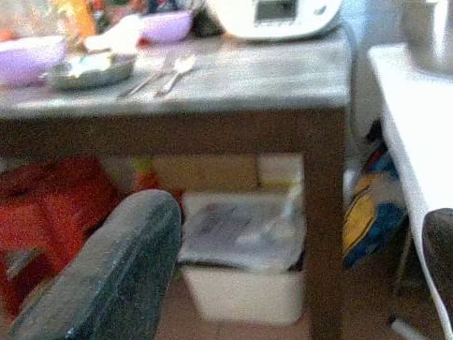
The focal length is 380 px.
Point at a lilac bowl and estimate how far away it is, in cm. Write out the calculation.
Pixel: (170, 26)
Opposite edges: (142, 30), (191, 25)
Apparent span = √((191 − 142)² + (30 − 25)²) = 49 px
Actual span ≈ 12.4 cm
Distance from the camera = focal length × actual span ÷ apparent span = 380 × 12.4 ÷ 49 = 96.2 cm
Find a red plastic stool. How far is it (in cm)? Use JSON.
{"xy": [39, 211], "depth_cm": 85.8}
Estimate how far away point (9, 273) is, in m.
0.982
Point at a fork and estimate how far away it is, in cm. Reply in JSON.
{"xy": [167, 68], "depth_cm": 67.3}
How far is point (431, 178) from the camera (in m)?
0.268
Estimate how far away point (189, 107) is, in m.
0.506
